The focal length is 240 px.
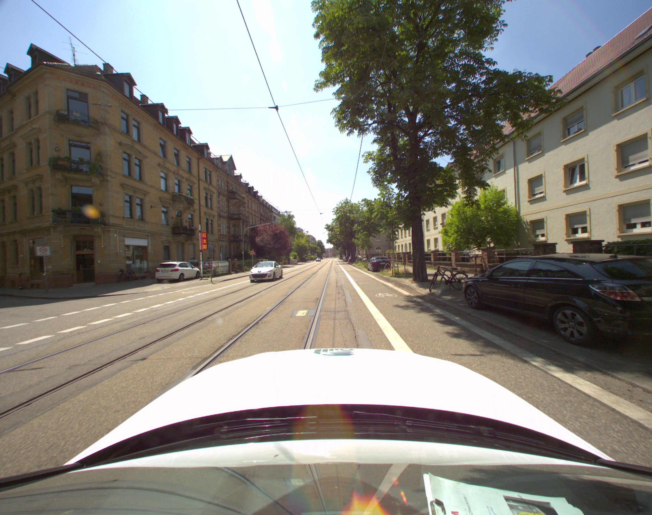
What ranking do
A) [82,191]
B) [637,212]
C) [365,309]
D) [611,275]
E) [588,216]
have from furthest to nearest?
[82,191], [588,216], [637,212], [365,309], [611,275]

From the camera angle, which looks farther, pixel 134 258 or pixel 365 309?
pixel 134 258

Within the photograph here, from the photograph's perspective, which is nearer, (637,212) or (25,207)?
(637,212)

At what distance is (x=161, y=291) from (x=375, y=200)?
14484 millimetres

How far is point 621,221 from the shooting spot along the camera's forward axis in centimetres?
1229

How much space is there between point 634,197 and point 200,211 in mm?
38014

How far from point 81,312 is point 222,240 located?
1284 inches

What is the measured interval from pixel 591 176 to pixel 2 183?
43320 mm

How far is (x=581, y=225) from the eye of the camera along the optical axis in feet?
47.0

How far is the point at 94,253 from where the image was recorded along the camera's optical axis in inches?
864

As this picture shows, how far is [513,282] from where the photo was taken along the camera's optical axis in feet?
16.5

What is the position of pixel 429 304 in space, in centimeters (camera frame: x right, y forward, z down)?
(287, 708, 140)

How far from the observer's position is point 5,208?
20.9m

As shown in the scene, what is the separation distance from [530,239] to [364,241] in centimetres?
1727

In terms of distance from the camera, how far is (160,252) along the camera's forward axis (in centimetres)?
2479

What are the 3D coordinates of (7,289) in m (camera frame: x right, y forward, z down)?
(-22.96, 17.32, 2.34)

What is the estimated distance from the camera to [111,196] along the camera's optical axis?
19403mm

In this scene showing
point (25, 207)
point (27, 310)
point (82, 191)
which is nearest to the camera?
point (27, 310)

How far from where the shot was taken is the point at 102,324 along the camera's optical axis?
599 centimetres

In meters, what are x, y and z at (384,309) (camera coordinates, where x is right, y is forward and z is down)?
(1.45, 6.57, 1.41)

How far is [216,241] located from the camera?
3653 cm

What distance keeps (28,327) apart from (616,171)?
77.1 ft
